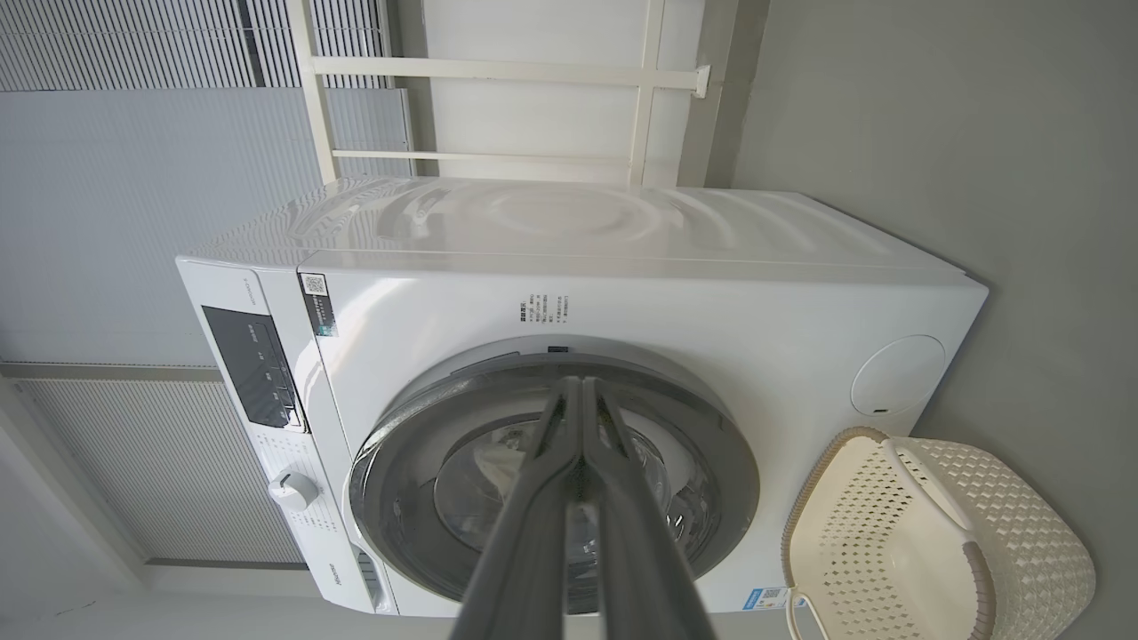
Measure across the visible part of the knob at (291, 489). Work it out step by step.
Physical size ≈ 5.1 cm
Edge pixels: (277, 475), (307, 505)
Size in pixels = sqrt((307 - 277)^2 + (505 - 475)^2) = 42 px
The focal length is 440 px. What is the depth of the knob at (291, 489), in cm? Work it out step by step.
Depth = focal length * physical size / size in pixels = 440 * 5.1 / 42 = 53.4 cm
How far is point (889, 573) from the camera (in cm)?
52.8
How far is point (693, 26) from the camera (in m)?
1.012
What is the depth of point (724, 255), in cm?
43.7
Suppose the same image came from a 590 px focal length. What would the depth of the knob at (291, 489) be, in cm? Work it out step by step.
Depth = focal length * physical size / size in pixels = 590 * 5.1 / 42 = 71.6 cm
